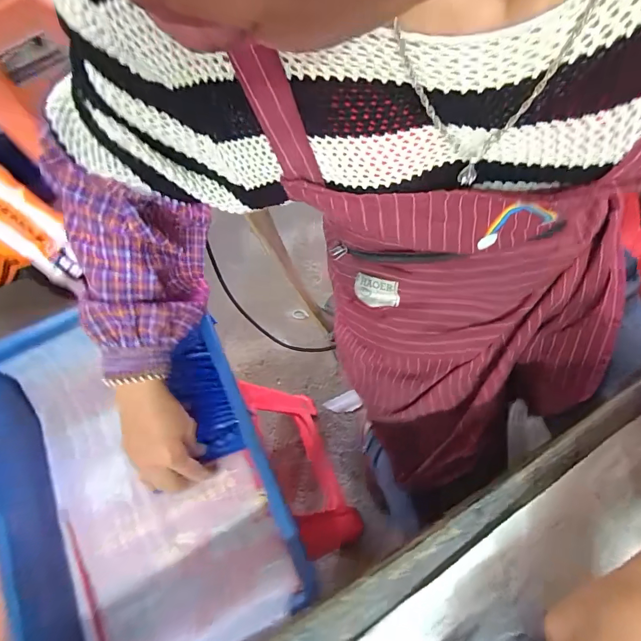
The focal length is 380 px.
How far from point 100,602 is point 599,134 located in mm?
613

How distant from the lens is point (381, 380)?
0.444 m

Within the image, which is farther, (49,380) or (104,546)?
(49,380)

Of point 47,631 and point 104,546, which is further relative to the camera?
point 104,546

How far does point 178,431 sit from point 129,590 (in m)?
0.195

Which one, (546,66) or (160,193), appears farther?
(160,193)

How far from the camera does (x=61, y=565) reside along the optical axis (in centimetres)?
43.3

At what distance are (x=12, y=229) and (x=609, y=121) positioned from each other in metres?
1.239

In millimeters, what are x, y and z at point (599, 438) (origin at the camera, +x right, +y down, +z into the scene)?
(223, 94, 272)

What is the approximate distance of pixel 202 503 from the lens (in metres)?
0.463

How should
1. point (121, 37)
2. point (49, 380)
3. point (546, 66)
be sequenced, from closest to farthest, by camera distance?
point (546, 66) < point (121, 37) < point (49, 380)

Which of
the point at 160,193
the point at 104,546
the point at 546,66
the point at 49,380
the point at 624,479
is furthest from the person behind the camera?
the point at 49,380

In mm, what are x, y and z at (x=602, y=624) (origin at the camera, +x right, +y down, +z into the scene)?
(151, 163, 174)

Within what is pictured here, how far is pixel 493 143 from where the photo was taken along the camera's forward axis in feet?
0.724

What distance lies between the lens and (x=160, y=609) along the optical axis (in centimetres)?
40.9

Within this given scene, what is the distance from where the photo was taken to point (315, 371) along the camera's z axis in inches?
39.29

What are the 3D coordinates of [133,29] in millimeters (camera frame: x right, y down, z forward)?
(-90, -142, 211)

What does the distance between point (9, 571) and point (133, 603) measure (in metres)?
0.123

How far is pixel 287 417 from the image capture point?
3.011 feet

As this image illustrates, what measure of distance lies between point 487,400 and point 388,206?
22.8 cm

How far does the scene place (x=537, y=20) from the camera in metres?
0.160

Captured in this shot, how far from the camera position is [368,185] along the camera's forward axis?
9.74 inches

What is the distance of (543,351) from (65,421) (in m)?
0.589
